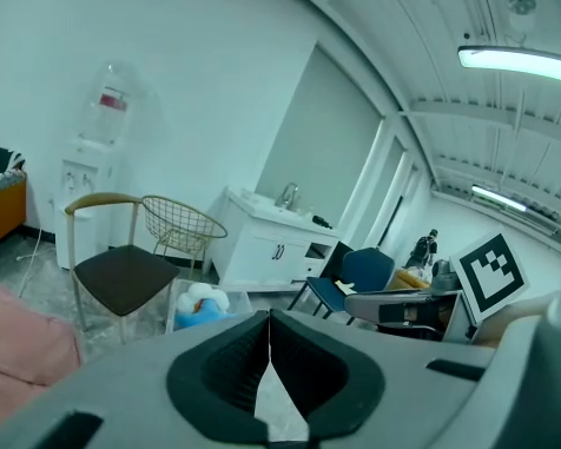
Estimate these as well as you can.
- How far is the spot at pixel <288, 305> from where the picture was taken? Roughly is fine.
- approx. 1576 mm
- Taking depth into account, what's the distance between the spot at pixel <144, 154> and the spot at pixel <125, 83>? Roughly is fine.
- approx. 480 mm
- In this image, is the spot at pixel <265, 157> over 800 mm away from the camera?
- yep
